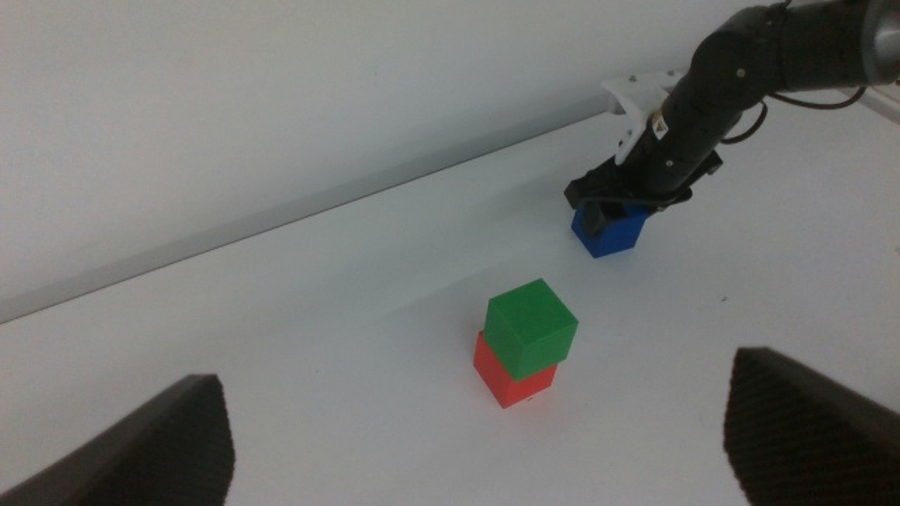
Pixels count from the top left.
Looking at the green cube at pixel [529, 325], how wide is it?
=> 6.5 centimeters
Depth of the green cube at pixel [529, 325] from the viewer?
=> 47.0 centimeters
